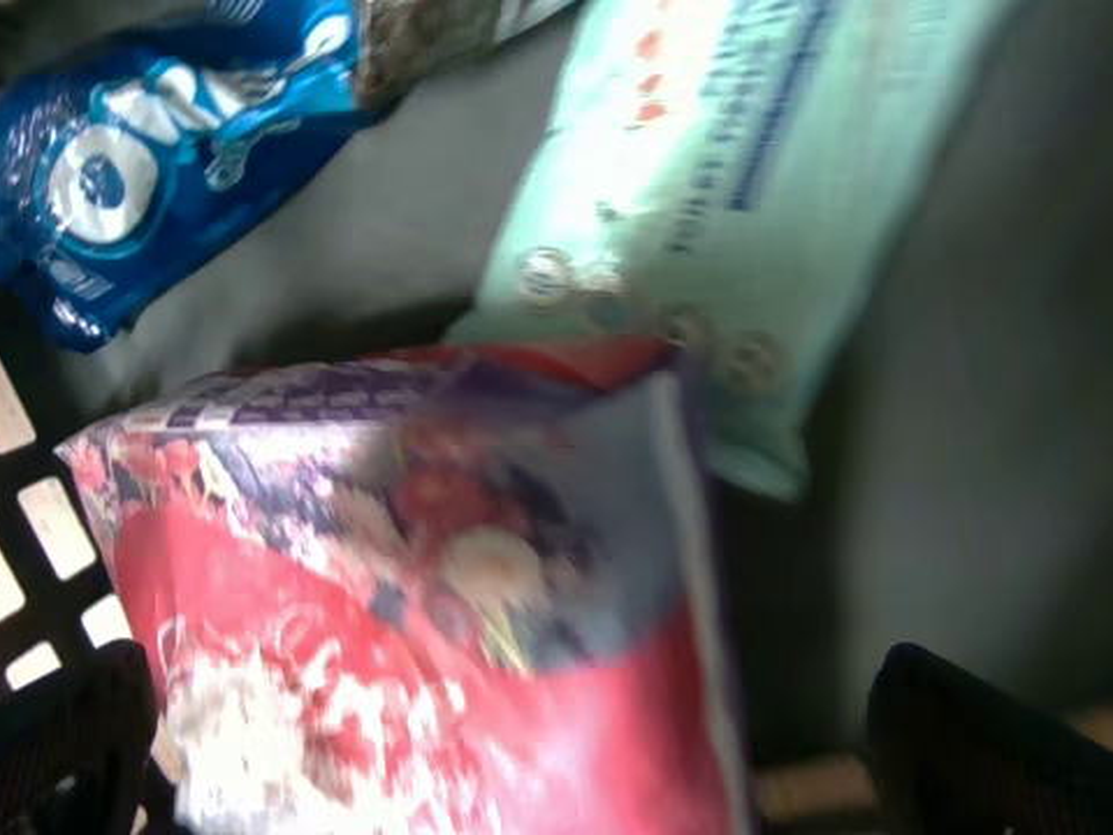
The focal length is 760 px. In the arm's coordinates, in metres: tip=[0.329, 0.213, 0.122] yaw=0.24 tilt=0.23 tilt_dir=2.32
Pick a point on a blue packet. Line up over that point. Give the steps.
Blue packet: at (91, 182)
Spot straight below the gripper: (511, 627)
Gap right in the picture ≈ -0.098 m
Gap up in the picture ≈ 0.064 m
Picture right, in the arm's axes = (cos(yaw), sin(yaw)) = (cos(0.24), sin(0.24)) = (0.971, 0.238)
Picture up, in the arm's axes = (-sin(yaw), cos(yaw)) = (-0.238, 0.971)
Move = gap right · picture right + gap up · picture up = -0.098 · (0.971, 0.238) + 0.064 · (-0.238, 0.971) = (-0.110, 0.039) m
New position = tip + move = (0.329, 0.213) + (-0.110, 0.039) = (0.219, 0.252) m
Length of the move = √((-0.110)² + 0.039²) = 0.117 m
Lined up before the move (within 0.02 m)? 0.117 ≥ 0.02, so no
